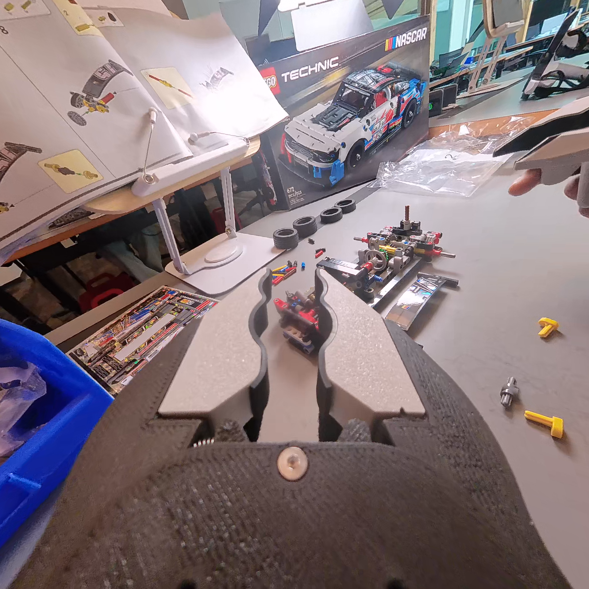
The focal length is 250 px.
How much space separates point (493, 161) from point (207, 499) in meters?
0.609

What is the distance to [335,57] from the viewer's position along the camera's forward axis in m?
0.469

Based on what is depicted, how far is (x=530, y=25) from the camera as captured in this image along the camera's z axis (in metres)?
4.459

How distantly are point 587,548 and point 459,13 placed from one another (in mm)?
6624

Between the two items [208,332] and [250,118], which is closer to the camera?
[208,332]

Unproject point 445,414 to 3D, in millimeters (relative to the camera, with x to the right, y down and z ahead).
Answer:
(39, 31, 63)

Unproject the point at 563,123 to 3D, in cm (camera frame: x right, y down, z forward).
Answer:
(19.4, -12.3, 17.8)

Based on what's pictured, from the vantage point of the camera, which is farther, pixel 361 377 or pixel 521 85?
pixel 521 85

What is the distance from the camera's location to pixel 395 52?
19.35 inches

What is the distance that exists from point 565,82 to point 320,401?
91.0 cm

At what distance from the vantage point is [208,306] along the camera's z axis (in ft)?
1.146

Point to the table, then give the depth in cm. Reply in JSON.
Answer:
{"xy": [510, 286], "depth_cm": 24.0}

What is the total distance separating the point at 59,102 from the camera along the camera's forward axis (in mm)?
248

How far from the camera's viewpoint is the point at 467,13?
4061 mm

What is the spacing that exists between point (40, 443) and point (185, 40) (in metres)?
0.497

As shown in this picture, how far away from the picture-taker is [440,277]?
0.261 m

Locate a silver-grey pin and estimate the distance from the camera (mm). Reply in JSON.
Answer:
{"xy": [509, 391], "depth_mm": 164}

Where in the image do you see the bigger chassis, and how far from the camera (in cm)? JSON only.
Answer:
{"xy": [395, 252], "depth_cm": 29.1}

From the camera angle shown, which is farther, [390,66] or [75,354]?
[390,66]

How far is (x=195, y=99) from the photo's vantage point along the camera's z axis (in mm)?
349
